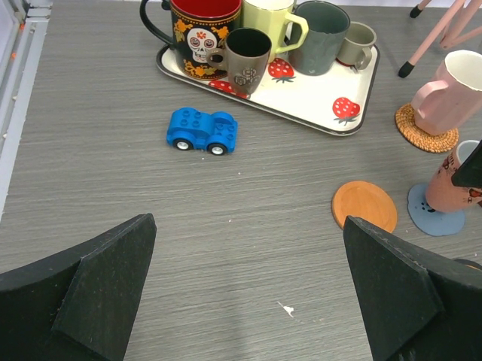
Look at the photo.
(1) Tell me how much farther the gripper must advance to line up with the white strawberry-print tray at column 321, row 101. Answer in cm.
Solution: 36.8 cm
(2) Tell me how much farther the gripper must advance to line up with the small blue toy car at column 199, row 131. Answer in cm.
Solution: 25.3 cm
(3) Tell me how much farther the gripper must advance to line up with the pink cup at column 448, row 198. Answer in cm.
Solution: 16.6 cm
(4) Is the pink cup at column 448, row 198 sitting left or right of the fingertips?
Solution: right
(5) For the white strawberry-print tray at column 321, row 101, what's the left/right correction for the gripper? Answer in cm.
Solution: right by 11.7 cm
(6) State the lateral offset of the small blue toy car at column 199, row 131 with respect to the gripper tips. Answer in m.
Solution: left by 0.070 m
